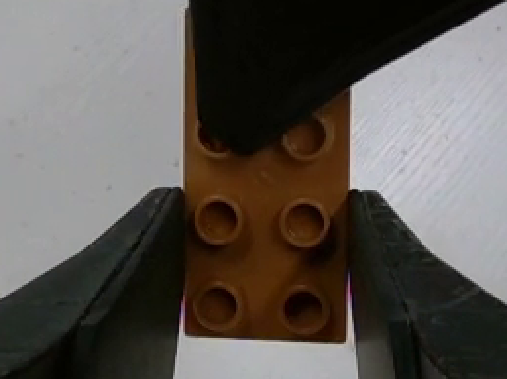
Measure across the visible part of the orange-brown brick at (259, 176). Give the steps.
True span ≈ 3.1 cm
Edge pixels: (183, 176), (348, 176)
Span in the image = 348 - 183 = 165 px
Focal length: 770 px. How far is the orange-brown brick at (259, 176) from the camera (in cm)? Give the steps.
Depth = focal length * true span / span in the image = 770 * 3.1 / 165 = 14.5 cm
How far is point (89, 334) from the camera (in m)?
0.081
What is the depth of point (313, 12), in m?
0.115
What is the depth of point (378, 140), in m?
0.368
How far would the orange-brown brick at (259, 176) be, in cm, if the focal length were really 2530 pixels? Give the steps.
Depth = focal length * true span / span in the image = 2530 * 3.1 / 165 = 47.5 cm
